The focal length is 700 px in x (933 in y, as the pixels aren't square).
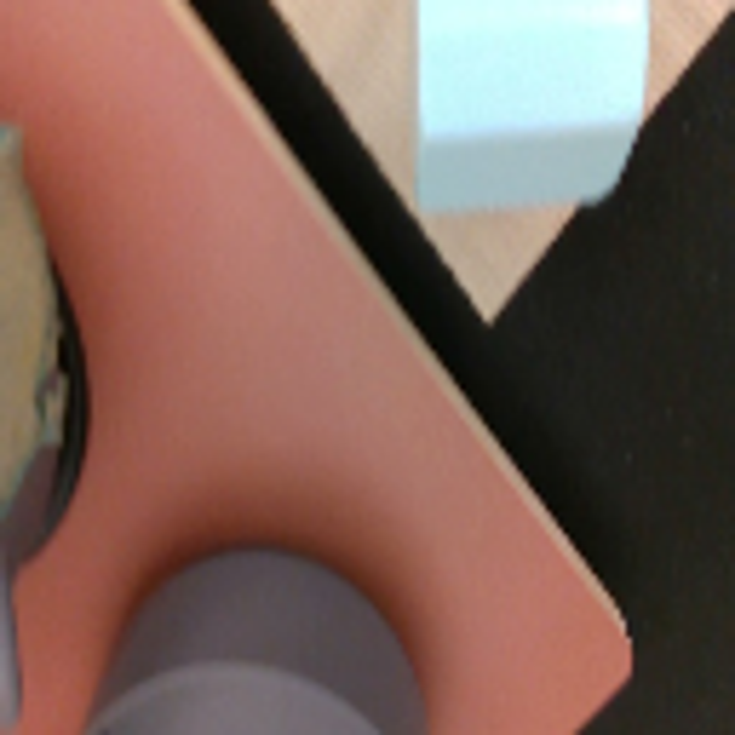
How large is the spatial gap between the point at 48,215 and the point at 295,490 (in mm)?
90

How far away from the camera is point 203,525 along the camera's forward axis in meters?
0.219

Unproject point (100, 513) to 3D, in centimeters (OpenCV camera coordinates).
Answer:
(-8.3, 3.3, 22.0)

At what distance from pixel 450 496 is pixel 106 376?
0.104m

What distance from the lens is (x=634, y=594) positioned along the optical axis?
10.43 inches

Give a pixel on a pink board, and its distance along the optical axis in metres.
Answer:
(289,376), 0.199 metres

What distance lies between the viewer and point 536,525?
8.49 inches

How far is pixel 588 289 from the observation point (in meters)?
0.231

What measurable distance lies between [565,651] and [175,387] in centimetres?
13.8

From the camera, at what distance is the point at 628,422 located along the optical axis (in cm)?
24.5

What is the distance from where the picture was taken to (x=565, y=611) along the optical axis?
22.5 cm

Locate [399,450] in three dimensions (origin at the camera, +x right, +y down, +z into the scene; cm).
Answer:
(1.0, 1.7, 20.6)

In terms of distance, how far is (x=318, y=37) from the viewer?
20.4cm

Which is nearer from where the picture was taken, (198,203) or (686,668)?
(198,203)

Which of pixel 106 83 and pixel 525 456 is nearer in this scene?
pixel 106 83

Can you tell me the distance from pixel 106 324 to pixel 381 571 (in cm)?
9.9

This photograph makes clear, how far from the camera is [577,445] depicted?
0.248 meters
